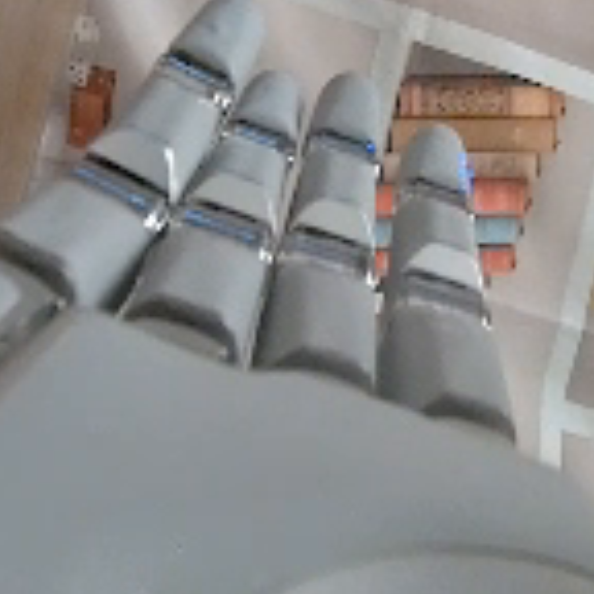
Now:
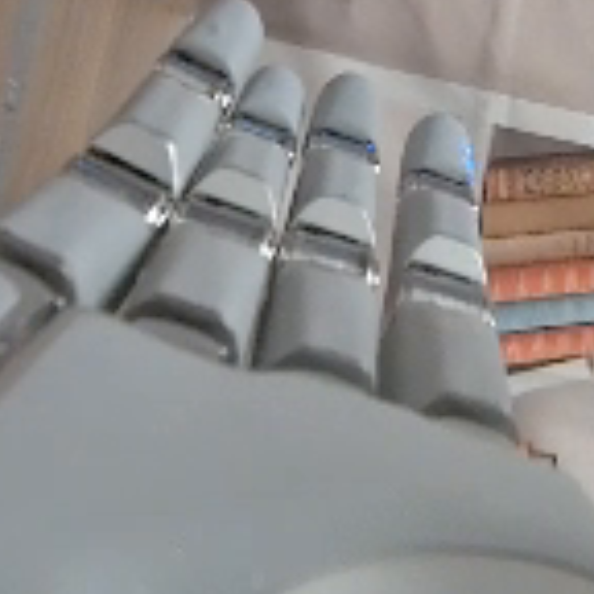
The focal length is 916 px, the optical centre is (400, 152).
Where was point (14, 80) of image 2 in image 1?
out of view
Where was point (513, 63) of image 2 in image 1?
out of view
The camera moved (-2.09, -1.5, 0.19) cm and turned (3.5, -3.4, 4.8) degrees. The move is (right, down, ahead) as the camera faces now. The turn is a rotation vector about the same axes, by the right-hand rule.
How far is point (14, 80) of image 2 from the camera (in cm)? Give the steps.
In image 1: out of view, so can't triangulate
Depth by eye ≈ 27.9 cm
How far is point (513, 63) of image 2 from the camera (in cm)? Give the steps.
In image 1: out of view, so can't triangulate
Depth by eye ≈ 57.7 cm
